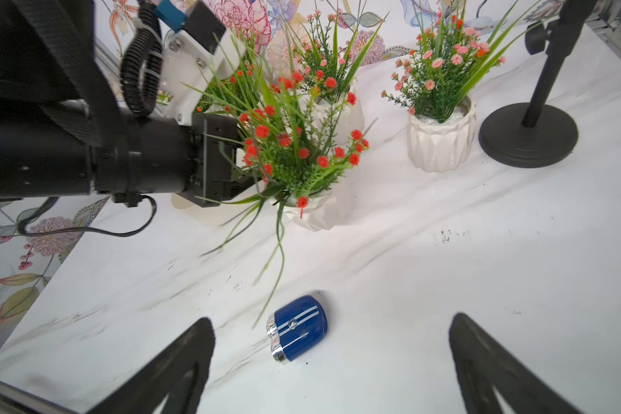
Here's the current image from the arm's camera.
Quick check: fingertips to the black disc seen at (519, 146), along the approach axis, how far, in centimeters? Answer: 26.1 centimeters ahead.
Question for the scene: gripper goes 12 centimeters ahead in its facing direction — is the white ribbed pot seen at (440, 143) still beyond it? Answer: Yes
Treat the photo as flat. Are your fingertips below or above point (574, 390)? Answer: In the photo, the fingertips are above point (574, 390).
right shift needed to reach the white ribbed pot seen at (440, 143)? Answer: Yes
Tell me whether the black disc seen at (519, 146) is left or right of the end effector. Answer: Right for the black disc seen at (519, 146).
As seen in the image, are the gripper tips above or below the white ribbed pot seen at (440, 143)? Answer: In the image, the gripper tips are below the white ribbed pot seen at (440, 143).
